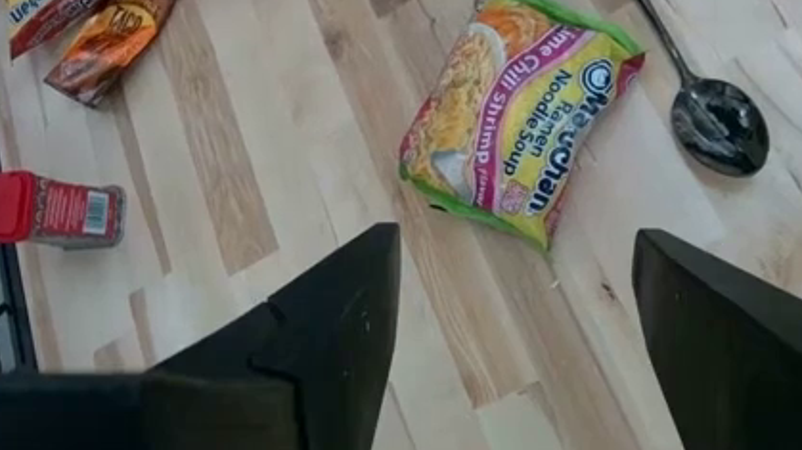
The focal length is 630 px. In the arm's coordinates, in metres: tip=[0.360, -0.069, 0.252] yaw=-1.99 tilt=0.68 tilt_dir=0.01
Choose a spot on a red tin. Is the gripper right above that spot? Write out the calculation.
Red tin: at (41, 209)
Spot straight below the gripper: (633, 293)
Gap right in the picture ≈ -0.379 m
Gap up in the picture ≈ 0.053 m
Picture right, in the arm's axes = (cos(yaw), sin(yaw)) = (cos(-1.99), sin(-1.99)) = (-0.407, -0.913)
Picture up, in the arm's axes = (-sin(yaw), cos(yaw)) = (0.913, -0.407)
Move = gap right × picture right + gap up × picture up = -0.379 × (-0.407, -0.913) + 0.053 × (0.913, -0.407) = (0.203, 0.324) m
Target = tip + move = (0.360, -0.069) + (0.203, 0.324) = (0.563, 0.255) m
Length of the move = √(0.203² + 0.324²) = 0.382 m
Lined up (within 0.02 m)? 0.382 ≥ 0.02, so no
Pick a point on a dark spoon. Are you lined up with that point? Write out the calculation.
Dark spoon: at (720, 127)
Spot straight below the gripper: (633, 293)
Gap right in the picture ≈ 0.052 m
Gap up in the picture ≈ 0.085 m
Picture right, in the arm's axes = (cos(yaw), sin(yaw)) = (cos(-1.99), sin(-1.99)) = (-0.407, -0.913)
Picture up, in the arm's axes = (-sin(yaw), cos(yaw)) = (0.913, -0.407)
Move = gap right × picture right + gap up × picture up = 0.052 × (-0.407, -0.913) + 0.085 × (0.913, -0.407) = (0.056, -0.082) m
Target = tip + move = (0.360, -0.069) + (0.056, -0.082) = (0.416, -0.151) m
Length of the move = √(0.056² + (-0.082)²) = 0.099 m
Lined up (within 0.02 m)? 0.099 ≥ 0.02, so no
